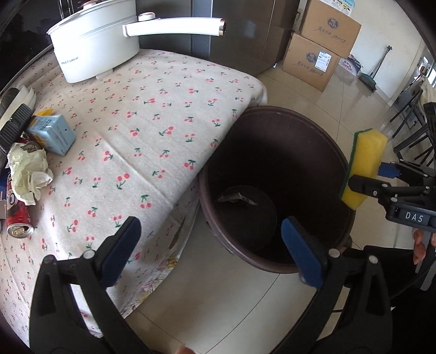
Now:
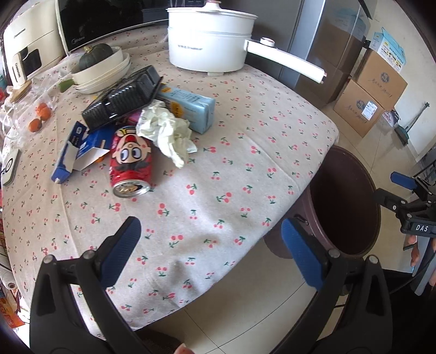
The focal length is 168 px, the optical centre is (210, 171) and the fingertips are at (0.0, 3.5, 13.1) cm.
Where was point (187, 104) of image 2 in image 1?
[39, 132]
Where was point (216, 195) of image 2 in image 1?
[67, 225]
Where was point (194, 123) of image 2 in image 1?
[52, 148]
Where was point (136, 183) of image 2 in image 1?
[18, 225]
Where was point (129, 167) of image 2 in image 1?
[11, 213]
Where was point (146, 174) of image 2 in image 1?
[21, 217]
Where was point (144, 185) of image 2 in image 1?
[26, 225]
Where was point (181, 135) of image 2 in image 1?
[29, 172]
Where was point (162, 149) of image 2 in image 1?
[15, 192]
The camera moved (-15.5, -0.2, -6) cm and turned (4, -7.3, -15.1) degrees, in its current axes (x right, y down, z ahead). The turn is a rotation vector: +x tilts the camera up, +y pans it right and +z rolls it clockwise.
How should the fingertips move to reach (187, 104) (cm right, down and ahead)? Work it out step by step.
In image 1: (39, 132)
Lens distortion: too large to triangulate
Estimated depth ≈ 21.7 cm
Right of the camera ≈ -3.1 cm
Down from the camera ≈ -9.3 cm
From the fingertips = (right, down, depth) - fingertips = (-3.1, -9.3, 21.7) - (0.0, 3.5, 13.1) = (-3.1, -12.8, 8.6) cm
Would the fingertips close on that exact spot? no
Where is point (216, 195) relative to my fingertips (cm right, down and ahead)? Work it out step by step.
In image 1: (67, 225)
Lens distortion: too large to triangulate
Estimated depth ≈ 19.9 cm
Right of the camera = (x - centre x) · depth / focal length = (216 - 210) · 19.9 / 168 = 0.7 cm
Down from the camera = (y - centre y) · depth / focal length = (195 - 171) · 19.9 / 168 = 2.8 cm
From the fingertips = (right, down, depth) - fingertips = (0.7, 2.8, 19.9) - (0.0, 3.5, 13.1) = (0.7, -0.7, 6.8) cm
Would the fingertips close on that exact spot? no
